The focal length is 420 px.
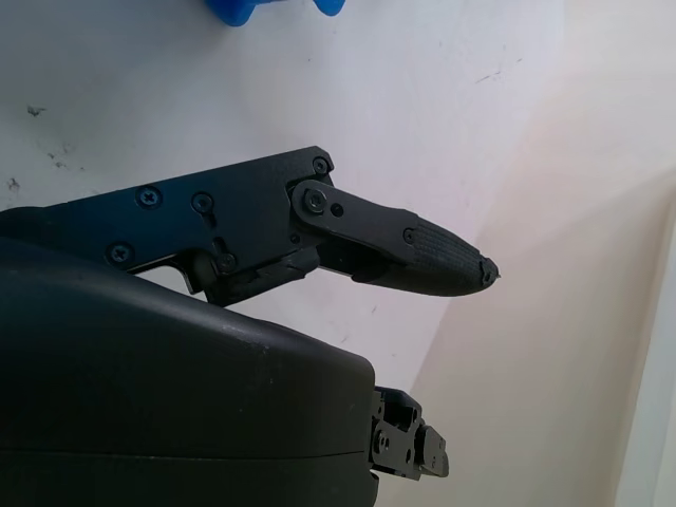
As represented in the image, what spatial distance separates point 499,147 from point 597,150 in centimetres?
17.1

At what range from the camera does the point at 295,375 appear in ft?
0.235

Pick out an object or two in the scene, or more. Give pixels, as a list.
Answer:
- tray [231, 10]

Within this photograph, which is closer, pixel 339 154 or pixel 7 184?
pixel 7 184

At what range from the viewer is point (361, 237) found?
93 mm

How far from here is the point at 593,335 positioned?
54.3 cm

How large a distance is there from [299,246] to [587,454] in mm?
575

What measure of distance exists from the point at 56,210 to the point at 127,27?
0.512 feet

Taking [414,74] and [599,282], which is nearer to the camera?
[414,74]

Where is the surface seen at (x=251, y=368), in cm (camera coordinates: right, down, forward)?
(-1.5, 1.8, 6.6)

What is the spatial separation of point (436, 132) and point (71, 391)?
416 mm

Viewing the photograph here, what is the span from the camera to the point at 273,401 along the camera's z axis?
6.8 cm

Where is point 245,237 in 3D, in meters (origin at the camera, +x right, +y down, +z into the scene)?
(-0.020, -0.003, 0.081)

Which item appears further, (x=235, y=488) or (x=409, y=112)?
(x=409, y=112)

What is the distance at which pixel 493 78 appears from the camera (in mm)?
503

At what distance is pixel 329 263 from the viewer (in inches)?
3.96

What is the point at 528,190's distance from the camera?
60.7 centimetres

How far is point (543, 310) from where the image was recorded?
1.836 ft
